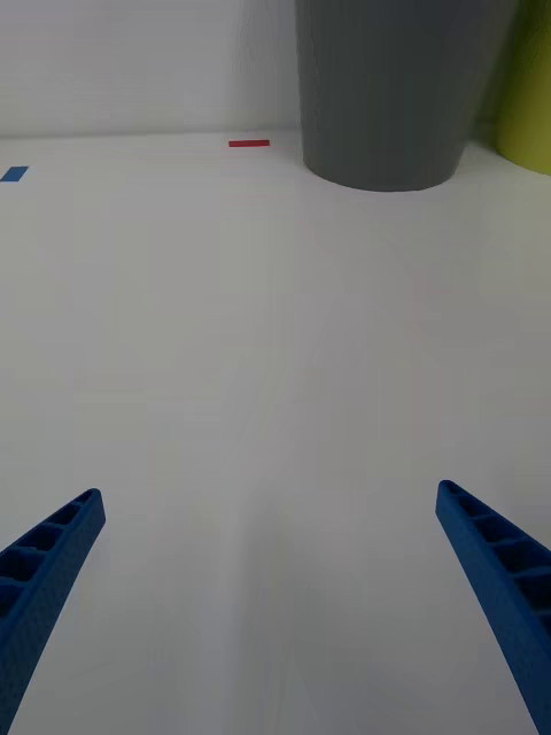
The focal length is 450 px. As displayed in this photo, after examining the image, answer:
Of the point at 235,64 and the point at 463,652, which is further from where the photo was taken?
the point at 235,64

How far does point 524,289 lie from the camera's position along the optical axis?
1.005 ft

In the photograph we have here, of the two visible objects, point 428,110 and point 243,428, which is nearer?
point 243,428

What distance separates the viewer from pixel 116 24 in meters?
0.454

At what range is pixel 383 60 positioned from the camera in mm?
340

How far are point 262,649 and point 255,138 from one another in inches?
20.00

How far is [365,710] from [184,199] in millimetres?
390

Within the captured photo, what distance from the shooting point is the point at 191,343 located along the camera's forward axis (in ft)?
0.890

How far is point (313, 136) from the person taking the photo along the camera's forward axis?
0.421m

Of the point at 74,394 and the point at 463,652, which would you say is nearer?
the point at 463,652

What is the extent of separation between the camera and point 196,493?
0.662ft

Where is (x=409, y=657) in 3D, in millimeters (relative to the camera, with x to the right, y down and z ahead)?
(47, 101, 156)

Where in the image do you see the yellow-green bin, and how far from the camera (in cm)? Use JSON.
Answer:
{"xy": [530, 80], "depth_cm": 41.6}

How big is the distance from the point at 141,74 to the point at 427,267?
1.270 feet

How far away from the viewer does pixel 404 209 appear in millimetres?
390

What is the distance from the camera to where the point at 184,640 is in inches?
6.33

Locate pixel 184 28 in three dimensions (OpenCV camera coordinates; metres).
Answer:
(-0.092, -0.351, 0.459)

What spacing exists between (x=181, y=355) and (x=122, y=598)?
5.27 inches
